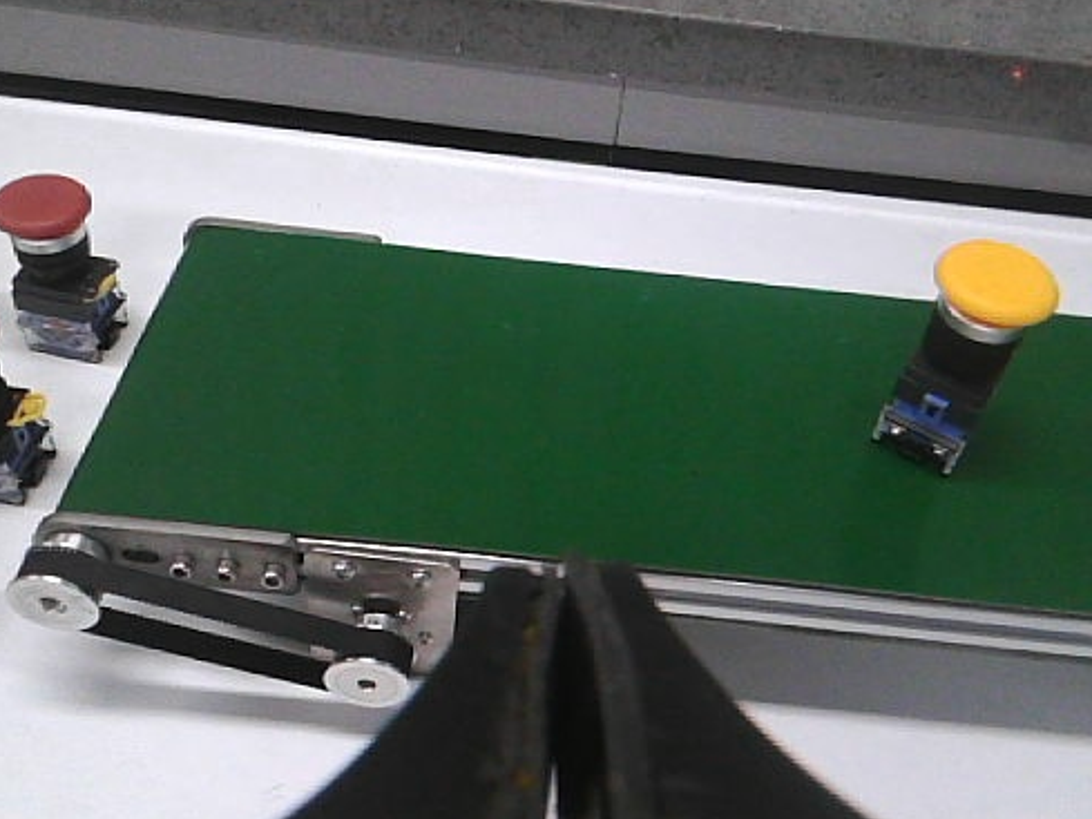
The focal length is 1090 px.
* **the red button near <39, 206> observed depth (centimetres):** 43.4
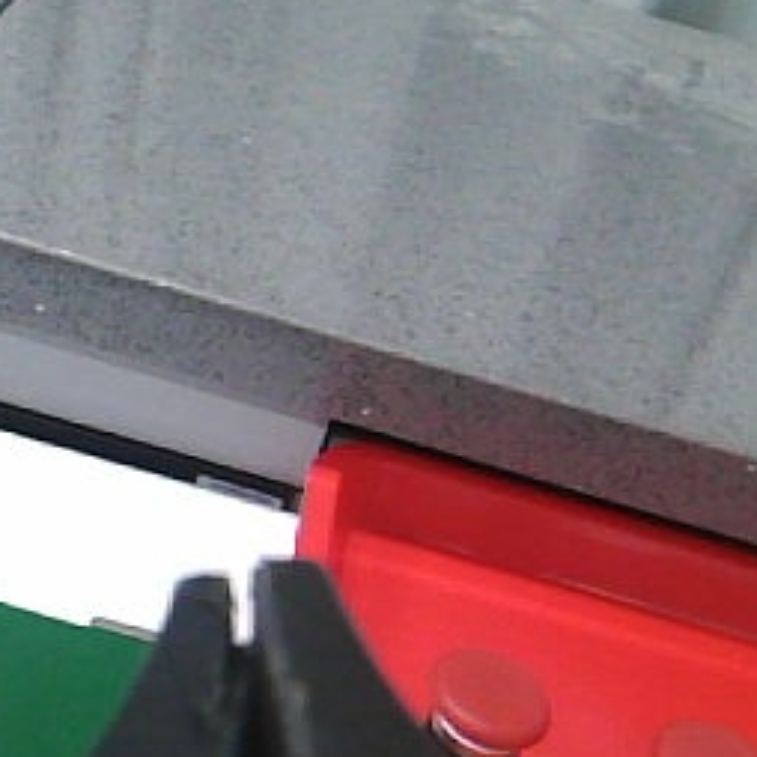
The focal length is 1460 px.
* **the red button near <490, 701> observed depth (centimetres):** 43.5
